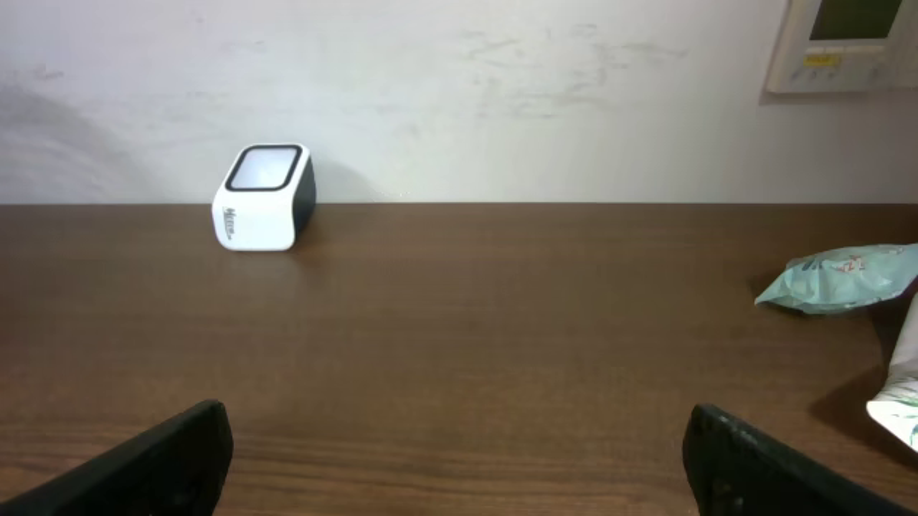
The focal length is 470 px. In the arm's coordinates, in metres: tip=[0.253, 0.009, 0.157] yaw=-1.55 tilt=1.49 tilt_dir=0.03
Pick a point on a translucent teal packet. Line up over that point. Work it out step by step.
Translucent teal packet: at (846, 278)
Going straight down, the gripper lands: below the image
Error right in the image ≈ 0.316 m
Error up in the image ≈ 0.259 m
Image right, in the arm's axes = (cos(yaw), sin(yaw)) = (cos(-1.55), sin(-1.55)) = (0.021, -1.000)
Image up, in the arm's axes = (-sin(yaw), cos(yaw)) = (1.000, 0.021)
Move = error right · image right + error up · image up = 0.316 · (0.021, -1.000) + 0.259 · (1.000, 0.021) = (0.266, -0.311) m
Goal = tip + move = (0.253, 0.009) + (0.266, -0.311) = (0.519, -0.302) m
Length of the move = √(0.266² + (-0.311)²) = 0.409 m
Lined up to begin with (within 0.02 m)? 0.409 ≥ 0.02, so no
